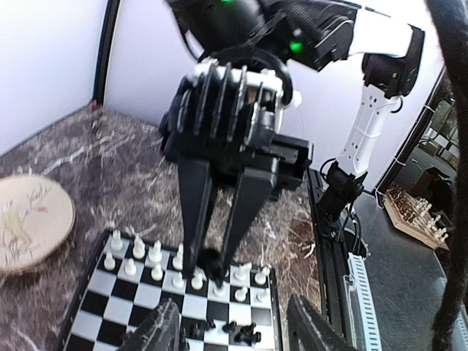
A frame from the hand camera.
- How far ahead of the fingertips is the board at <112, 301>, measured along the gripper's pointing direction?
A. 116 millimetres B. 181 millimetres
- A
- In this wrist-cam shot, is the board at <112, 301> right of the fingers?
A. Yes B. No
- B
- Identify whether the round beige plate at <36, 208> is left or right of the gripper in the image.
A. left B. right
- A
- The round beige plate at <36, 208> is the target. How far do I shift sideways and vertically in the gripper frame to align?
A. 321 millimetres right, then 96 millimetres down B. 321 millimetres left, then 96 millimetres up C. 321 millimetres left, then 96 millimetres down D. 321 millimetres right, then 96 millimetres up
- C
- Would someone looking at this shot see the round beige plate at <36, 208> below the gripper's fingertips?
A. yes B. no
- B
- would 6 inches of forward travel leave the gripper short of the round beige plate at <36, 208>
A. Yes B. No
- A
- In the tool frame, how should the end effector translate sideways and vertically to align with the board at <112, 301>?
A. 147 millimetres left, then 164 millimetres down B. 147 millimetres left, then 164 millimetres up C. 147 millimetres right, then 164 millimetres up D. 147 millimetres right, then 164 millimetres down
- A
